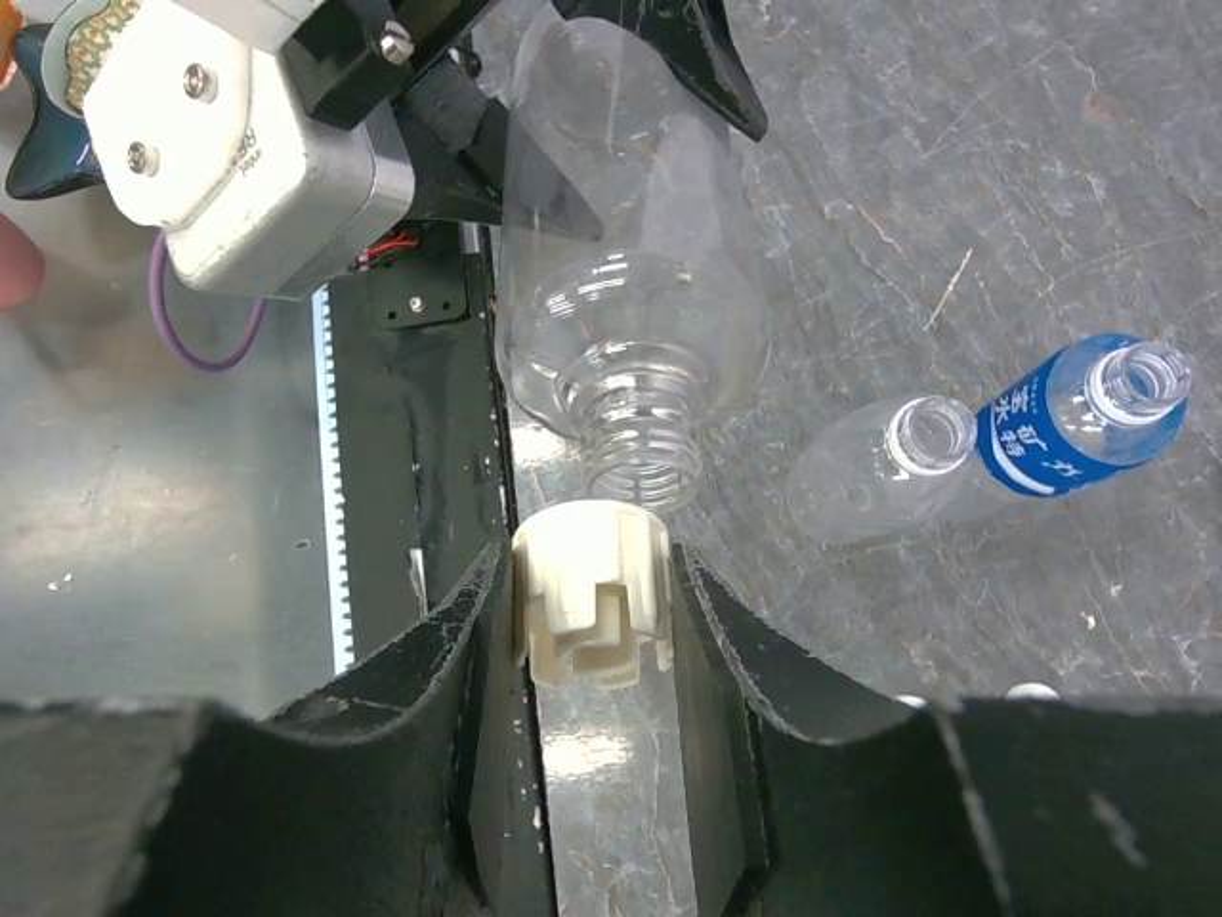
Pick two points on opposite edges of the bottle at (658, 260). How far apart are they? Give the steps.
Actual size ≈ 6.5 cm
Opposite edges: (500, 252), (750, 266)
Apparent size = √((750 - 500)² + (266 - 252)²) = 250 px
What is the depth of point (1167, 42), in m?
0.521
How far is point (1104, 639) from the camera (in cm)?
45.5
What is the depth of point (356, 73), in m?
0.109
